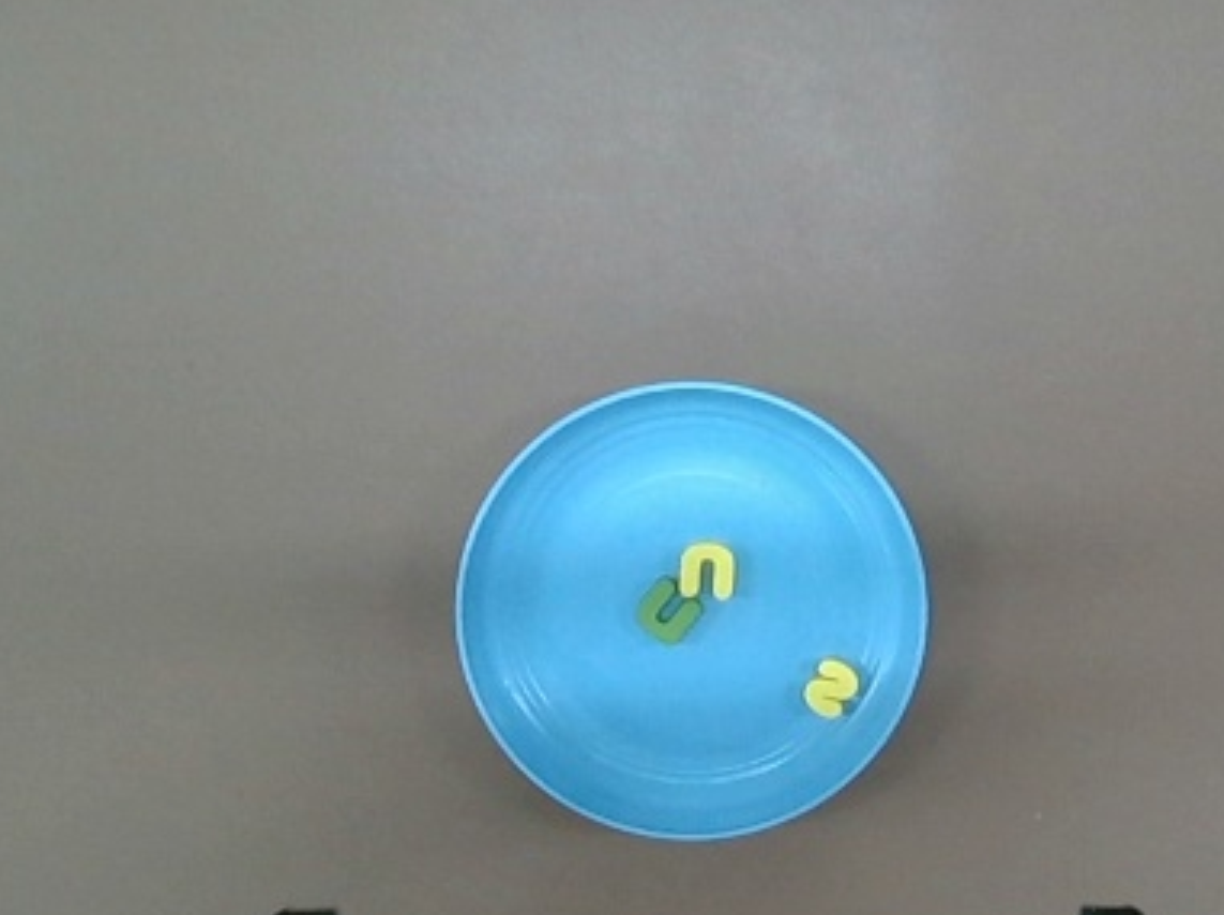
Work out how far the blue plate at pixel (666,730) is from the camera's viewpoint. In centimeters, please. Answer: ~55.0 cm
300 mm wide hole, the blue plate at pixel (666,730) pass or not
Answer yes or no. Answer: Yes
